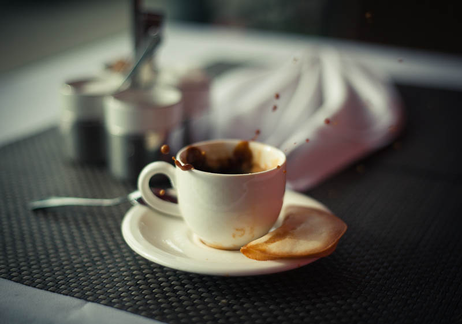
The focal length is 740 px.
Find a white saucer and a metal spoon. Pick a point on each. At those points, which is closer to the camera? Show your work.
White saucer: at (194, 252), depth: about 42.0 cm
Metal spoon: at (96, 202), depth: about 49.7 cm
Depths: 42.0 < 49.7
Closer: white saucer
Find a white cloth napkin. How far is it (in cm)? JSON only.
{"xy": [310, 112], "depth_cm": 60.8}
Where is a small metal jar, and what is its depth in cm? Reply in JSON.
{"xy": [141, 128], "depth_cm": 51.0}
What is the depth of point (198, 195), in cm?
41.3
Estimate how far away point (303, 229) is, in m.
0.42
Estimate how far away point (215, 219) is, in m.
0.41
